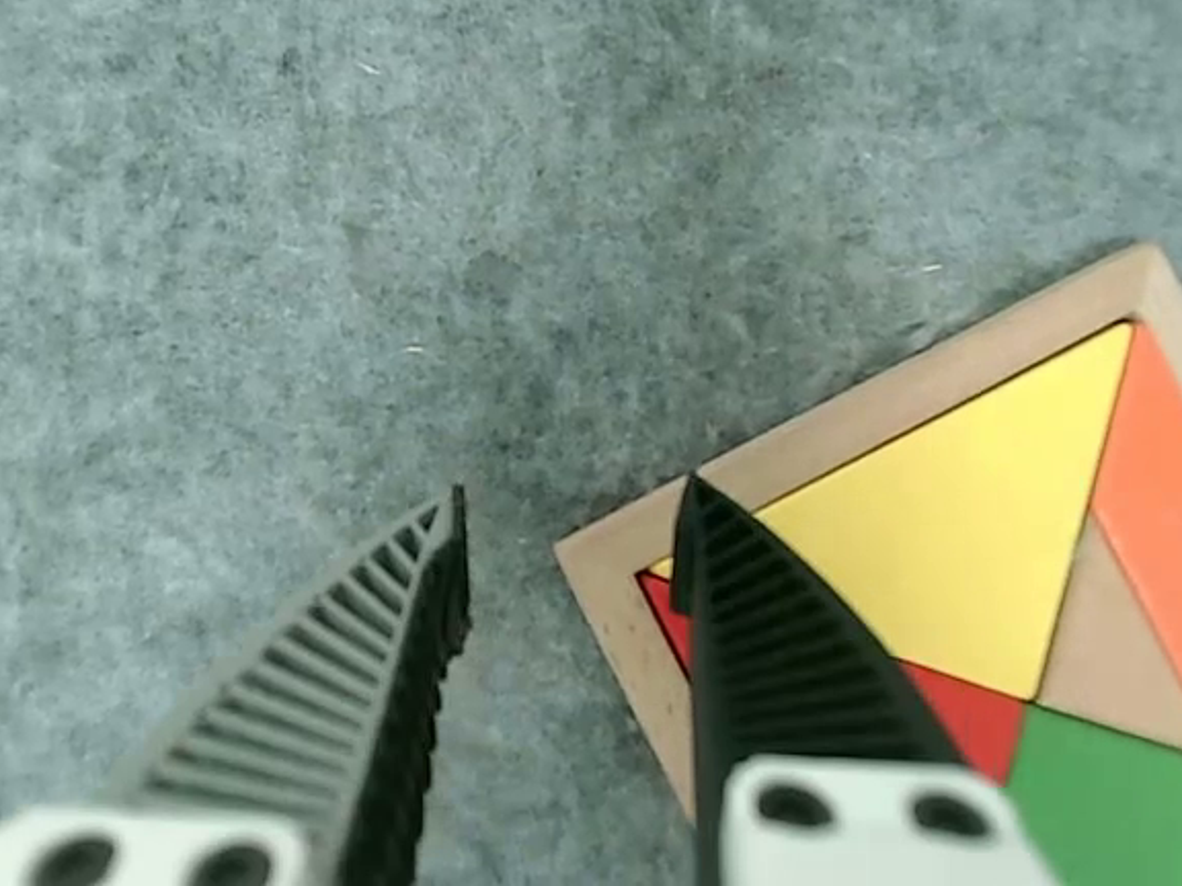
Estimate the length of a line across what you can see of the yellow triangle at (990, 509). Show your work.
True size ~ 3.7 cm
Edge pixels: (942, 417), (1052, 628)
Size in pixels = sqrt((1052 - 942)**2 + (628 - 417)**2) = 238 px
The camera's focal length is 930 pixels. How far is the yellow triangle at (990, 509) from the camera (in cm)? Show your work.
Distance = focal length * true size / size in pixels = 930 * 3.7 / 238 = 14.5 cm
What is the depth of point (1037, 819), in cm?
14.3
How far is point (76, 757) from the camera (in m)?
0.138
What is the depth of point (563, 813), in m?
0.145
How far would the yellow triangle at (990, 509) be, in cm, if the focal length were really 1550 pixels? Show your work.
Distance = focal length * true size / size in pixels = 1550 * 3.7 / 238 = 24.1 cm
